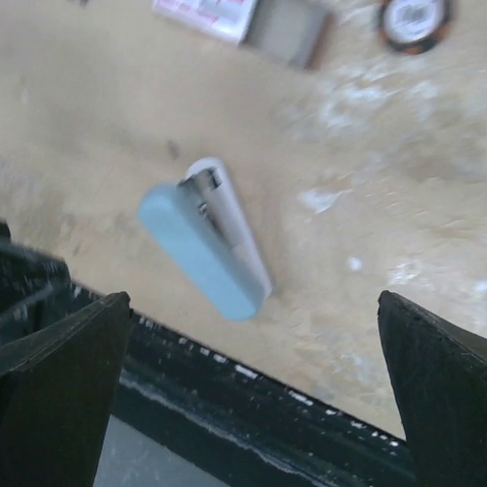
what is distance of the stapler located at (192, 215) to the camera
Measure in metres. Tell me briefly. The estimated depth of the stapler located at (192, 215) from the camera is 0.247 m.
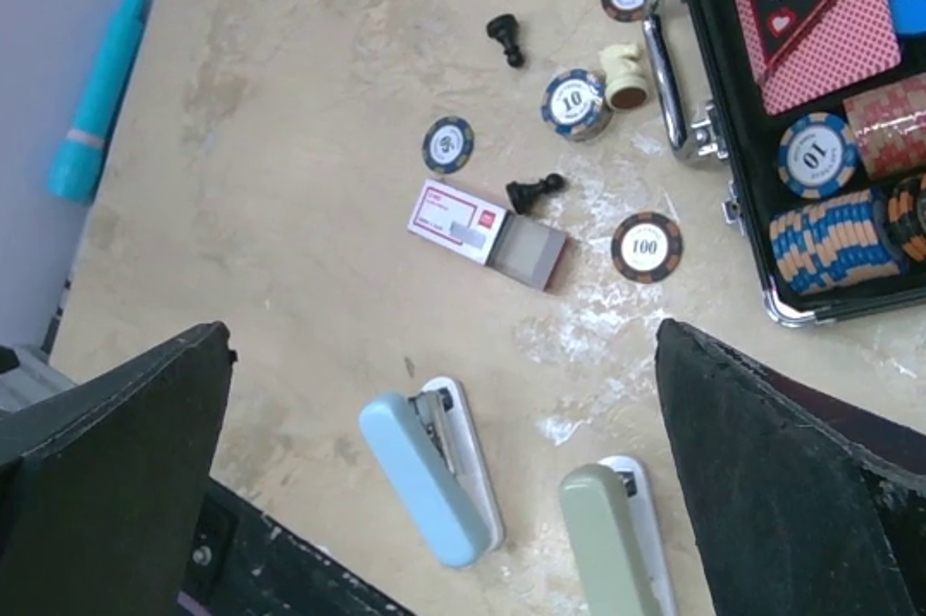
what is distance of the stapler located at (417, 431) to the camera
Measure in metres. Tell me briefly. The estimated depth of the stapler located at (417, 431) from the camera is 0.407 m.
